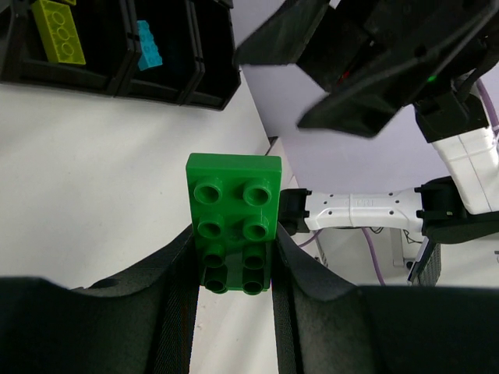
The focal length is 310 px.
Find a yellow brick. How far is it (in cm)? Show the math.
Location: (58, 31)
Endpoints: (41, 38), (76, 28)
Span in pixels = sqrt((76 - 41)**2 + (38 - 28)**2) = 36 px
Physical span ~ 3.9 cm
Depth = focal length * physical span / span in pixels = 310 * 3.9 / 36 = 33.6 cm
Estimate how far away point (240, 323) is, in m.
0.63
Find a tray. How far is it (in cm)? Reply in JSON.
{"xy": [93, 81], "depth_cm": 34.4}
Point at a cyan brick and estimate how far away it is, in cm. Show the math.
Location: (148, 45)
Endpoints: (143, 20), (150, 68)
Span in pixels = sqrt((150 - 143)**2 + (68 - 20)**2) = 49 px
Physical span ~ 6.7 cm
Depth = focal length * physical span / span in pixels = 310 * 6.7 / 49 = 42.4 cm
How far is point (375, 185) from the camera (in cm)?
84.0
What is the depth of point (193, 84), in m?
0.46
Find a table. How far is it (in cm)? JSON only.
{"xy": [93, 179], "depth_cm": 37.1}
